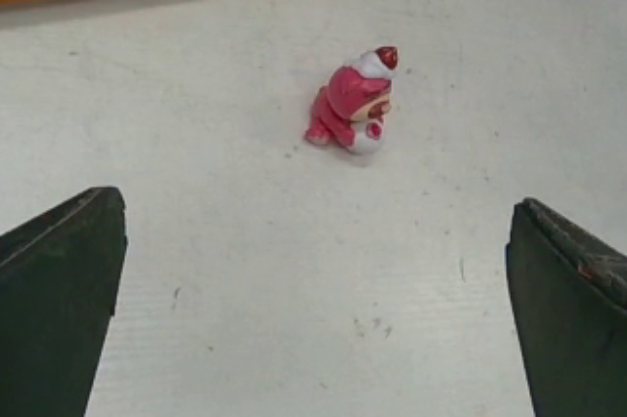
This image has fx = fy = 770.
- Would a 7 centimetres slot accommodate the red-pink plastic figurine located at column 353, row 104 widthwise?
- Yep
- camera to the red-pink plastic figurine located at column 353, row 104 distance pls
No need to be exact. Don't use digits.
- Forty centimetres
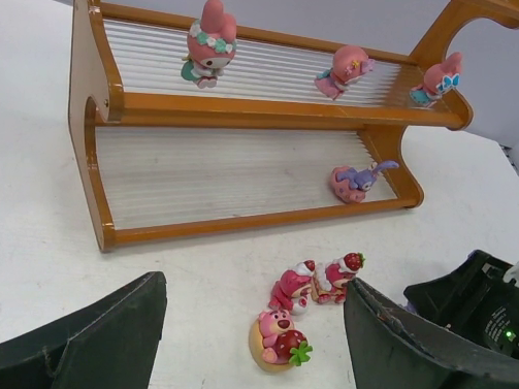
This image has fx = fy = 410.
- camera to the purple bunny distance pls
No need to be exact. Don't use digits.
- Fifty-seven centimetres
